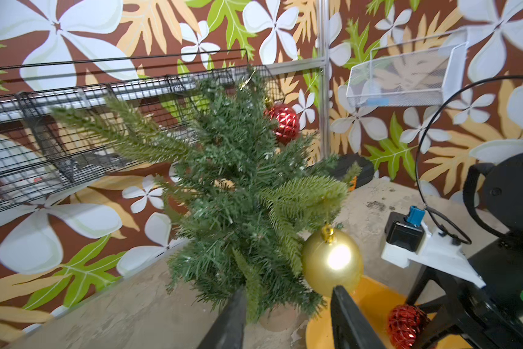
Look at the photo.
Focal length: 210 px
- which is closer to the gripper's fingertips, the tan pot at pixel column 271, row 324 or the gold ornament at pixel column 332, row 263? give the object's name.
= gold ornament
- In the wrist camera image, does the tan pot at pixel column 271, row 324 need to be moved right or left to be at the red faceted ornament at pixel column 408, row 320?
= right
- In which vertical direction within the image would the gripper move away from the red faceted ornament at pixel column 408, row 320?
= up
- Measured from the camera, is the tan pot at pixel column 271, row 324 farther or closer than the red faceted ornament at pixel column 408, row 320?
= farther
